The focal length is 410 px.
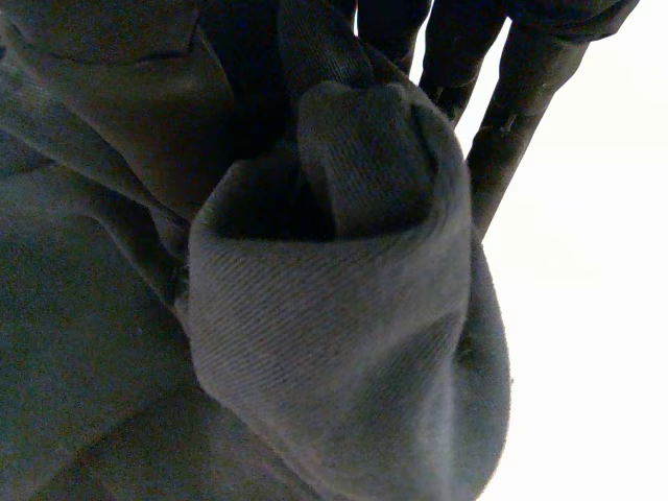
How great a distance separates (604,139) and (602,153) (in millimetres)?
22

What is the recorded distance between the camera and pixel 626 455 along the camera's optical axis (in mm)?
459

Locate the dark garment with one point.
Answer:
(344, 314)

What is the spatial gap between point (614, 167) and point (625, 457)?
352 millimetres

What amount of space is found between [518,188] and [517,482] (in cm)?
34.3

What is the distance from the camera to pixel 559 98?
550mm

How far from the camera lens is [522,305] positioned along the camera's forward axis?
48.9cm

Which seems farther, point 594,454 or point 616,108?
point 616,108

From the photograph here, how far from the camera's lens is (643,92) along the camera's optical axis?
22.08 inches

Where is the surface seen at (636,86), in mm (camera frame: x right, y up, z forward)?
(422, 223, 562)

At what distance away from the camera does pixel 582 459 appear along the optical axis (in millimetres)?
456

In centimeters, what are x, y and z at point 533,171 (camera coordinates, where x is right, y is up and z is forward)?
(26.2, 9.7, 52.7)

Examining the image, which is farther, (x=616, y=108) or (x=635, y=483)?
(x=616, y=108)

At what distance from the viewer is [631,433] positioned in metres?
0.47

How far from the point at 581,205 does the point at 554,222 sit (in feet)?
0.15

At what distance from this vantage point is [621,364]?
0.48 metres

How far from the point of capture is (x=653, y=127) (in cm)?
55.0
